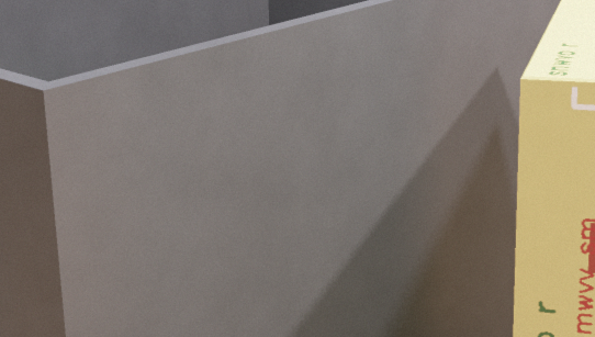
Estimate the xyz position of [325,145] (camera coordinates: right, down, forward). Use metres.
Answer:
(0.011, -0.009, 0.549)

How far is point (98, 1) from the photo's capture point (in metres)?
0.816

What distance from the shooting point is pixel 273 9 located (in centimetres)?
92.1

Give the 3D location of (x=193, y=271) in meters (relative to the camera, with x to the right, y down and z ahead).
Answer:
(-0.039, 0.039, 0.509)

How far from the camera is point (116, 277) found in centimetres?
48.1

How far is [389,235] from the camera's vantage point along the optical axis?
23.31 inches

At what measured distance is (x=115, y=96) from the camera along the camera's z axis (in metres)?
0.463

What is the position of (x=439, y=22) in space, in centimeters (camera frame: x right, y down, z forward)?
(6.2, -6.4, 58.7)

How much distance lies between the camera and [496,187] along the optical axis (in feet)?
2.118

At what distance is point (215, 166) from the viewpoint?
1.659ft

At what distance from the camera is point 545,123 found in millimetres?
436

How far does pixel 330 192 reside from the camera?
1.829 ft
